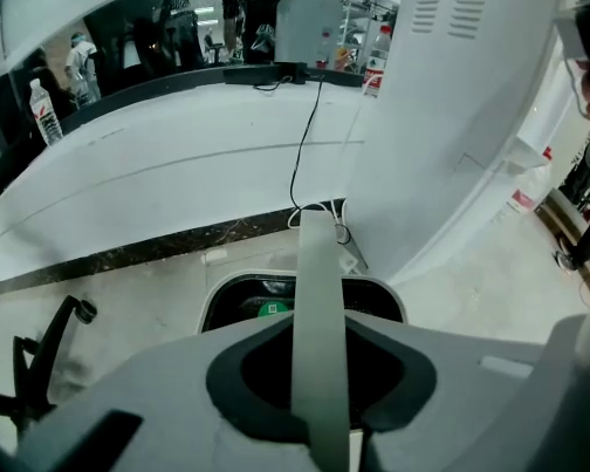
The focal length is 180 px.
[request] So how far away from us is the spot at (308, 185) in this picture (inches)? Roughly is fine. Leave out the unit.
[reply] 18
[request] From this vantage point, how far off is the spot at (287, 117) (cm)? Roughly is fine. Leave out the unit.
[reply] 31
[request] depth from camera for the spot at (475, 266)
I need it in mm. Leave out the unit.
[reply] 485
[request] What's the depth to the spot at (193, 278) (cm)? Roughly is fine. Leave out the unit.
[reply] 48
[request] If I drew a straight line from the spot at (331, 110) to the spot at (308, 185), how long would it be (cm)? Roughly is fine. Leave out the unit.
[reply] 20
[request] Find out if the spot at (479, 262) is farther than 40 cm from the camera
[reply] Yes
